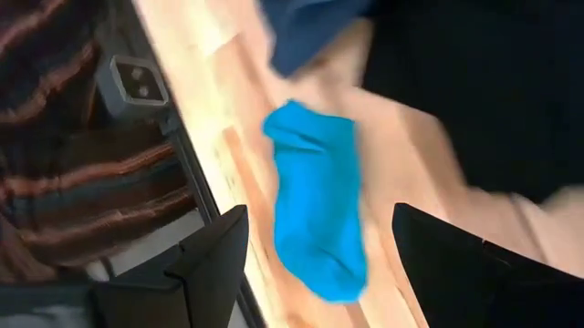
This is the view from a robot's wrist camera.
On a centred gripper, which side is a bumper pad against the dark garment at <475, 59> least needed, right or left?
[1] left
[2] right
[1]

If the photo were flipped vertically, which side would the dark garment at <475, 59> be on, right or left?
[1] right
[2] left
[1]

